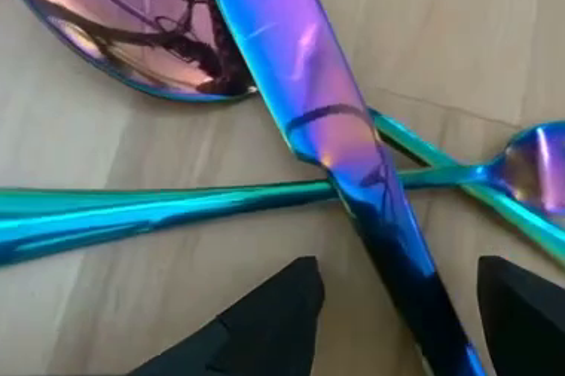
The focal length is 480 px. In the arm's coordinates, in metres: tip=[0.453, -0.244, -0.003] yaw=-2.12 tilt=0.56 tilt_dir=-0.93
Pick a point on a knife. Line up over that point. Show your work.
Knife: at (366, 182)
Going straight down, the gripper lands at: (399, 283)
Gap right in the picture ≈ -0.011 m
Gap up in the picture ≈ 0.020 m
Picture right, in the arm's axes = (cos(yaw), sin(yaw)) = (cos(-2.12), sin(-2.12)) = (-0.522, -0.853)
Picture up, in the arm's axes = (-sin(yaw), cos(yaw)) = (0.853, -0.522)
Move = gap right × picture right + gap up × picture up = -0.011 × (-0.522, -0.853) + 0.020 × (0.853, -0.522) = (0.023, -0.001) m
Target = tip + move = (0.453, -0.244) + (0.023, -0.001) = (0.476, -0.245) m
Length of the move = √(0.023² + (-0.001)²) = 0.023 m
Lined up already (within 0.02 m)? 0.023 ≥ 0.02, so no
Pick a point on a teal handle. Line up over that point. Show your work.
Teal handle: at (70, 217)
Going straight down, the gripper lands at: (399, 283)
Gap right in the picture ≈ -0.068 m
Gap up in the picture ≈ 0.013 m
Picture right, in the arm's axes = (cos(yaw), sin(yaw)) = (cos(-2.12), sin(-2.12)) = (-0.522, -0.853)
Picture up, in the arm's axes = (-sin(yaw), cos(yaw)) = (0.853, -0.522)
Move = gap right × picture right + gap up × picture up = -0.068 × (-0.522, -0.853) + 0.013 × (0.853, -0.522) = (0.047, 0.051) m
Target = tip + move = (0.453, -0.244) + (0.047, 0.051) = (0.500, -0.193) m
Length of the move = √(0.047² + 0.051²) = 0.069 m
Lined up already (within 0.02 m)? 0.069 ≥ 0.02, so no
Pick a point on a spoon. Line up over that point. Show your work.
Spoon: at (113, 17)
Going straight down, the gripper lands at: (399, 283)
Gap right in the picture ≈ -0.061 m
Gap up in the picture ≈ 0.052 m
Picture right, in the arm's axes = (cos(yaw), sin(yaw)) = (cos(-2.12), sin(-2.12)) = (-0.522, -0.853)
Picture up, in the arm's axes = (-sin(yaw), cos(yaw)) = (0.853, -0.522)
Move = gap right × picture right + gap up × picture up = -0.061 × (-0.522, -0.853) + 0.052 × (0.853, -0.522) = (0.076, 0.025) m
Target = tip + move = (0.453, -0.244) + (0.076, 0.025) = (0.529, -0.219) m
Length of the move = √(0.076² + 0.025²) = 0.080 m
Lined up already (within 0.02 m)? 0.080 ≥ 0.02, so no
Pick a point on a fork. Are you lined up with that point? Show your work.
Fork: at (550, 173)
Going straight down, the gripper lands at: (399, 283)
Gap right in the picture ≈ 0.035 m
Gap up in the picture ≈ 0.025 m
Picture right, in the arm's axes = (cos(yaw), sin(yaw)) = (cos(-2.12), sin(-2.12)) = (-0.522, -0.853)
Picture up, in the arm's axes = (-sin(yaw), cos(yaw)) = (0.853, -0.522)
Move = gap right × picture right + gap up × picture up = 0.035 × (-0.522, -0.853) + 0.025 × (0.853, -0.522) = (0.003, -0.043) m
Target = tip + move = (0.453, -0.244) + (0.003, -0.043) = (0.456, -0.287) m
Length of the move = √(0.003² + (-0.043)²) = 0.043 m
Lined up (within 0.02 m)? 0.043 ≥ 0.02, so no
